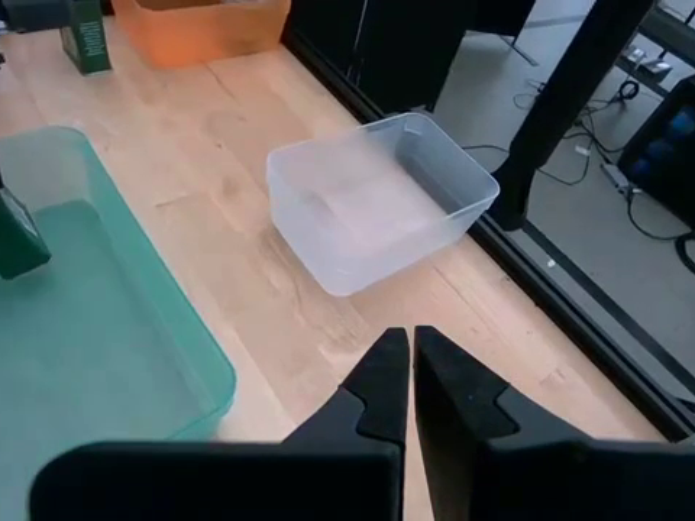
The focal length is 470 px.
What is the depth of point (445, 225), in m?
0.398
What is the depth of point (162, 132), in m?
0.463
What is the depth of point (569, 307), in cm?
43.0
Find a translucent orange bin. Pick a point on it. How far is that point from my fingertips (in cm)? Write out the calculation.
Where the fingertips would meet: at (408, 342), depth ≈ 10.9 cm
Translucent orange bin: at (184, 34), depth ≈ 50.6 cm
Forward = object depth - fingertip depth = 50.6 - 10.9 = 39.7 cm
Right of the fingertips ≈ -20.5 cm
Down from the fingertips ≈ -26.7 cm
Distance = sqrt(forward^2 + right^2 + down^2) = sqrt(39.7^2 + (-20.5)^2 + (-26.7)^2) = 52.1 cm
